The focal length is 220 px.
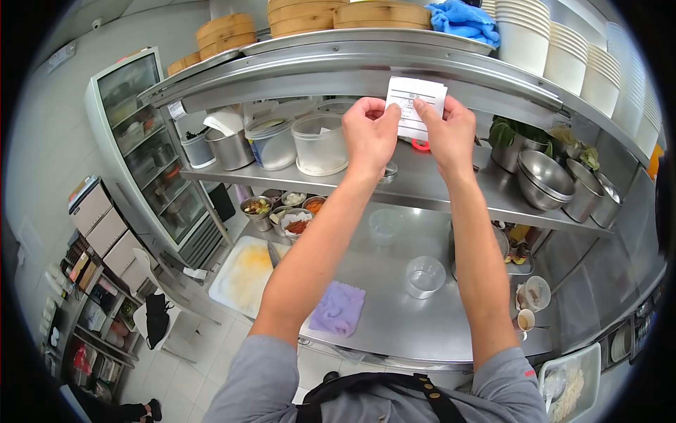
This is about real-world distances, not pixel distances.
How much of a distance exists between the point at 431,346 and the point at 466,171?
2.113 feet

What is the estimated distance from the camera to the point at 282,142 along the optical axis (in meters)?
0.51

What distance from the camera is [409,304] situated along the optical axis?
75.3 centimetres

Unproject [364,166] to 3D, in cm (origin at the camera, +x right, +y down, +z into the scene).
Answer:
(2.8, -4.5, 24.7)

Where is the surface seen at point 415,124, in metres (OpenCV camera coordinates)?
(0.106, -0.113, 0.276)

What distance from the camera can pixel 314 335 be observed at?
2.068 ft

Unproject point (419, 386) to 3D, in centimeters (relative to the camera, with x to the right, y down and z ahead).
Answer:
(12.7, 28.7, 24.0)

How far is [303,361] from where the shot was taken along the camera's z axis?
3.946 ft

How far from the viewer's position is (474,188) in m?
0.24

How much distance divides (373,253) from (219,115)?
0.78m

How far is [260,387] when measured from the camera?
0.536 ft

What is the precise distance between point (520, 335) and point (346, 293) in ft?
2.20

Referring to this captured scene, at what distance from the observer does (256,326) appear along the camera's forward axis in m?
0.25

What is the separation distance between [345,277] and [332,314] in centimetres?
24.4

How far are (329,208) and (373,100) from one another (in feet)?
0.53

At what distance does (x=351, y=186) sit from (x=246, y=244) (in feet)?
2.62

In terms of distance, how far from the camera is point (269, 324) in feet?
0.80

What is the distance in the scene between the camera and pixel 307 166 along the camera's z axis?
48.6 cm
